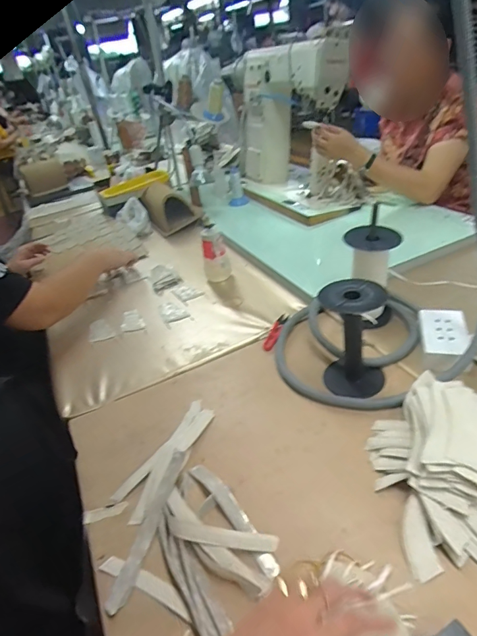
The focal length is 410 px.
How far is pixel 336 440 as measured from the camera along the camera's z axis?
1.890ft

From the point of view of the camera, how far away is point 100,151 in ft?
5.71

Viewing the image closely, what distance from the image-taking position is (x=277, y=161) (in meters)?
1.37

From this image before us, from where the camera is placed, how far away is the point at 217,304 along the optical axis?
89.5cm

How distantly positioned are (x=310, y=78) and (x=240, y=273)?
54.4cm

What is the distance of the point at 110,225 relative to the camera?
3.904 ft

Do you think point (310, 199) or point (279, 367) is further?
point (310, 199)

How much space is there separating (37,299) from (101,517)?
431 millimetres

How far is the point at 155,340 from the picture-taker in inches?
32.07

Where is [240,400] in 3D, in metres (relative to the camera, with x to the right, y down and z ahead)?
(0.003, 0.133, 0.660)

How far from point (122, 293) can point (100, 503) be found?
0.55 m

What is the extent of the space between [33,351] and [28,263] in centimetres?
28.8

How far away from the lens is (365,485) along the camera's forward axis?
511 millimetres

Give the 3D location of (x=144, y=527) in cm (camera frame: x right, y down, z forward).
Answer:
(-11.6, 25.9, 50.4)

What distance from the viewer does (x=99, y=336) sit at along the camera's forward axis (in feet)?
2.81

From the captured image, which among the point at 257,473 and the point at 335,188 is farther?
the point at 335,188

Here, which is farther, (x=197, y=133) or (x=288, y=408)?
(x=197, y=133)

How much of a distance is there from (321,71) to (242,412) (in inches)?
34.58

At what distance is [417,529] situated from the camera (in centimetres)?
45.3

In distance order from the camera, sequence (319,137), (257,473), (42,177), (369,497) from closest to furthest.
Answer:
1. (369,497)
2. (257,473)
3. (319,137)
4. (42,177)

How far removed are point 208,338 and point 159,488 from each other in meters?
0.32

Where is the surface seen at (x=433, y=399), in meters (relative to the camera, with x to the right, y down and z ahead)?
(0.267, 0.112, 0.561)

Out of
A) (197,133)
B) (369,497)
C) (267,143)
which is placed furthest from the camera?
(197,133)
